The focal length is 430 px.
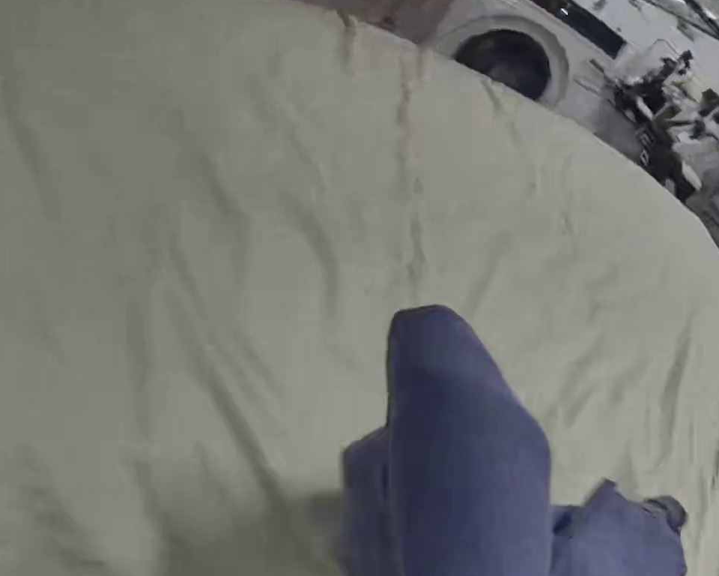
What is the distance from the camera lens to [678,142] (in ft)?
11.200

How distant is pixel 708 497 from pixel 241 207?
0.560 meters

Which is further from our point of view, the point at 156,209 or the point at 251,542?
the point at 156,209

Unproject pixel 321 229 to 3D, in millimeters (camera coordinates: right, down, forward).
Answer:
(-32, -48, 354)

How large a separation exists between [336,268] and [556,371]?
0.215m

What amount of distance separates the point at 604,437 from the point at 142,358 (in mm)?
376

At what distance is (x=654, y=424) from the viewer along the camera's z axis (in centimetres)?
36.1

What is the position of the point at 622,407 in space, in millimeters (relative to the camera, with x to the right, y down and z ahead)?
(261, 113, 357)

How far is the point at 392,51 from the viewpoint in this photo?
725 mm

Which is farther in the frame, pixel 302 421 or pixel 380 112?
pixel 380 112

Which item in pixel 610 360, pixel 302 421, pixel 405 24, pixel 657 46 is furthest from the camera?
pixel 657 46

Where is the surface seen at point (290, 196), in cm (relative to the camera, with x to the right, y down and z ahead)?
(-6.1, -7.9, 36.6)

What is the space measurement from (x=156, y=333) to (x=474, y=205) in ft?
1.150

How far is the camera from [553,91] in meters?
1.362

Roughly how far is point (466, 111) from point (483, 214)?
0.921ft

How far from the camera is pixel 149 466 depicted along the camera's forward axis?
20.0 cm

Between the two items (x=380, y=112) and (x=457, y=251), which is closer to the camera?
(x=457, y=251)

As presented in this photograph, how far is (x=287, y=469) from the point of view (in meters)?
0.224

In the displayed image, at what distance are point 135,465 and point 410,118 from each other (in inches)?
19.74

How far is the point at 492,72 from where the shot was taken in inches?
54.06

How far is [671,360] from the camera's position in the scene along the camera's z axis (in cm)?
44.7

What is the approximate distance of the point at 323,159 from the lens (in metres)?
0.416

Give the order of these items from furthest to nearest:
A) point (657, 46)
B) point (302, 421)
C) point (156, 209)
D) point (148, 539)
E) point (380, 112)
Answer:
1. point (657, 46)
2. point (380, 112)
3. point (156, 209)
4. point (302, 421)
5. point (148, 539)
